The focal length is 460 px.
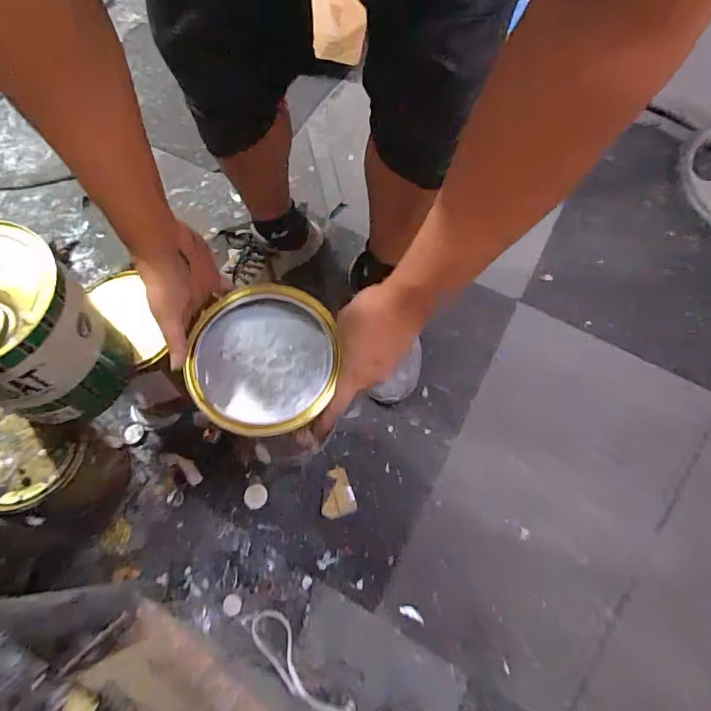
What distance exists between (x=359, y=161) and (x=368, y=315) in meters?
0.723

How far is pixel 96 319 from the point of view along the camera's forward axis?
50.6 cm

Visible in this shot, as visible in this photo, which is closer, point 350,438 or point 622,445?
point 350,438

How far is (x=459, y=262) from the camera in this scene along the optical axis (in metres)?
0.367

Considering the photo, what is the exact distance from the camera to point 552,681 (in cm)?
66.1

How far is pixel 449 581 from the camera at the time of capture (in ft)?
2.312

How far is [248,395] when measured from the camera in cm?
45.9

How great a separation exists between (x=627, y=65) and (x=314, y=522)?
25.99 inches

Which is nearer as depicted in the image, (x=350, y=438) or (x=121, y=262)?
(x=350, y=438)

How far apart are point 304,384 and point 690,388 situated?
75.8 cm

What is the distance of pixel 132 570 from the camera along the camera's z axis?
67.5 centimetres

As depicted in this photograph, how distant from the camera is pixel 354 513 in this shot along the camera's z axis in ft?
2.401

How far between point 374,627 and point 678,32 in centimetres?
70.8

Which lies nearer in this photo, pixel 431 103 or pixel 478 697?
pixel 431 103

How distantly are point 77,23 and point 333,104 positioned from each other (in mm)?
828

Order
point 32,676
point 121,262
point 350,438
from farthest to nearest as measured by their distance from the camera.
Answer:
point 121,262 → point 350,438 → point 32,676

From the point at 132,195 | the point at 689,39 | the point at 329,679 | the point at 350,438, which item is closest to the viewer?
the point at 689,39

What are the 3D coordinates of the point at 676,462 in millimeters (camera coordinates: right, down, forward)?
(553, 186, 861)

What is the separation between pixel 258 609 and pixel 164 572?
0.509ft

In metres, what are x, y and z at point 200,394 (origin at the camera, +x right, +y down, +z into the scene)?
(-0.159, 0.039, 0.450)

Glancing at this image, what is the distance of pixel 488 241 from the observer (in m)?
0.348

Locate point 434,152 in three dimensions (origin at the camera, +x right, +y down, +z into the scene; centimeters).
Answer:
(7.9, -20.9, 48.2)

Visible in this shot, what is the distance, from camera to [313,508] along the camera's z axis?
731mm
